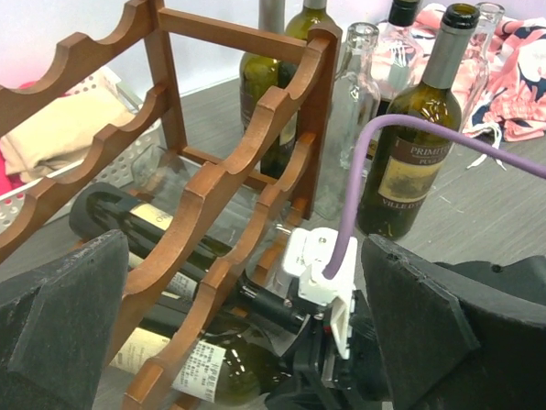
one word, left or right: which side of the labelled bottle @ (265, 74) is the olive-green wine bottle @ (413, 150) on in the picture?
Right.
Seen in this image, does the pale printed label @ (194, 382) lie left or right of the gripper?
Left.
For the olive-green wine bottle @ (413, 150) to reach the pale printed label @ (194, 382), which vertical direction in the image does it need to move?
Down.
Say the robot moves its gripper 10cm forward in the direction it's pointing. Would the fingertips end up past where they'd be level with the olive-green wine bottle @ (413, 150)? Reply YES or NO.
NO.
